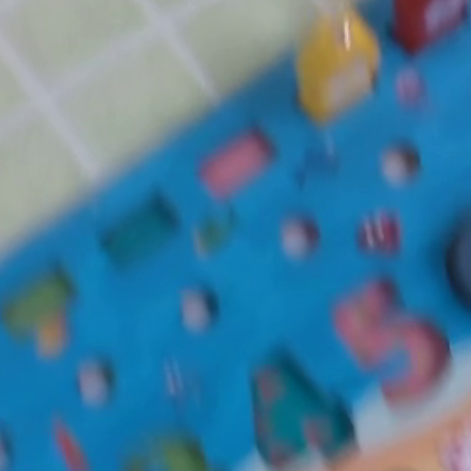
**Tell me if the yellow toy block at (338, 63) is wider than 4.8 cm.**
no

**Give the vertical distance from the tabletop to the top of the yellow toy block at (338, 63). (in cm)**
3.4 cm

